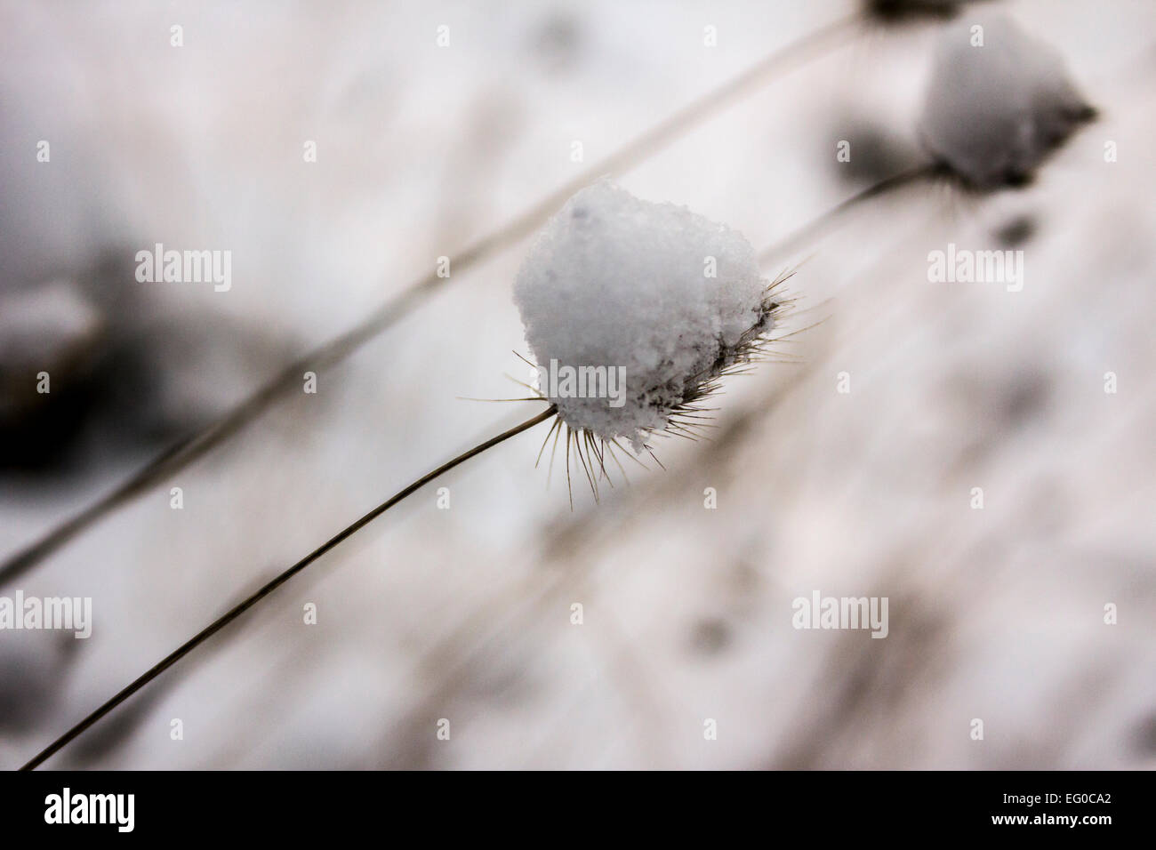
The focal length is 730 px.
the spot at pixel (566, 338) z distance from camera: 70 millimetres
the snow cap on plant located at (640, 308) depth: 69 millimetres
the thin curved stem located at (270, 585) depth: 71 millimetres
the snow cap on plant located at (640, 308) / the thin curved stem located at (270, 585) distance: 45 millimetres
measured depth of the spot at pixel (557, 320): 70 millimetres
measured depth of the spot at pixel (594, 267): 69 millimetres
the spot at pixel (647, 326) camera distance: 70 millimetres
